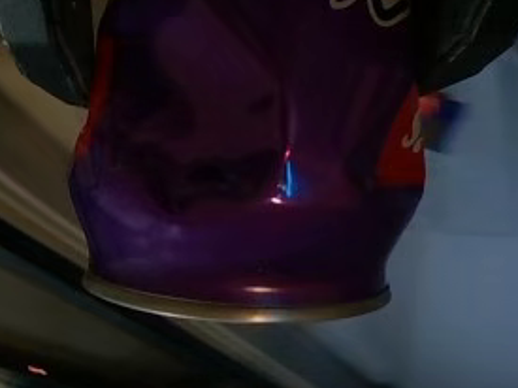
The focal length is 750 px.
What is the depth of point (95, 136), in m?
0.091
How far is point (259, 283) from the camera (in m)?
0.087
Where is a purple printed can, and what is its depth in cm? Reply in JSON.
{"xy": [249, 162], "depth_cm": 8.5}
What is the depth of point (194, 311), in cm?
9.0
